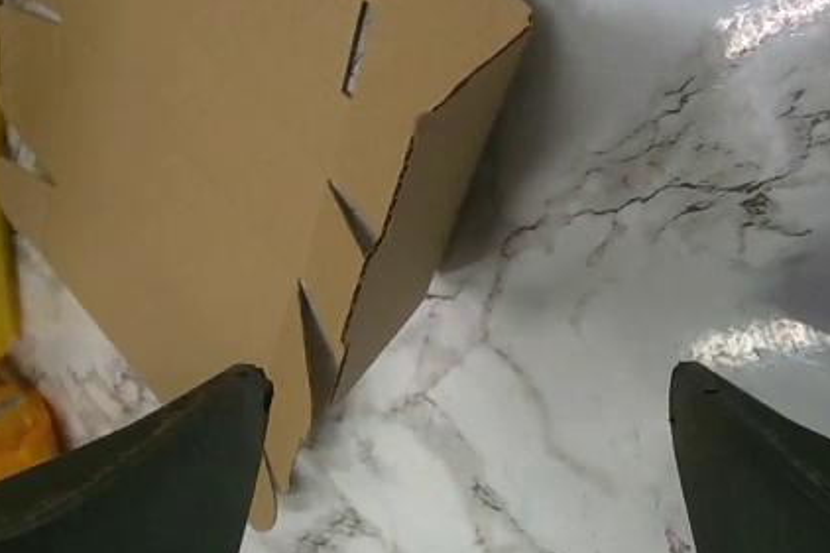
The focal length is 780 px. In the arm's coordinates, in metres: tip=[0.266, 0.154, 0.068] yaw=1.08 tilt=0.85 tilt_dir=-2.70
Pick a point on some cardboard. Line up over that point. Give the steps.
Cardboard: pixel (258, 105)
Going straight down, the gripper lands at: (619, 299)
Offset right in the picture ~ -0.141 m
Offset up in the picture ~ 0.030 m
Picture right, in the arm's axes = (cos(yaw), sin(yaw)) = (cos(1.08), sin(1.08)) = (0.471, 0.882)
Picture up, in the arm's axes = (-sin(yaw), cos(yaw)) = (-0.882, 0.471)
Move = offset right * picture right + offset up * picture up = -0.141 * (0.471, 0.882) + 0.030 * (-0.882, 0.471) = (-0.093, -0.110) m
Target = tip + move = (0.266, 0.154) + (-0.093, -0.110) = (0.173, 0.044) m
Length of the move = sqrt((-0.093)**2 + (-0.110)**2) = 0.144 m
Lined up to begin with (within 0.02 m)? 0.144 >= 0.02, so no
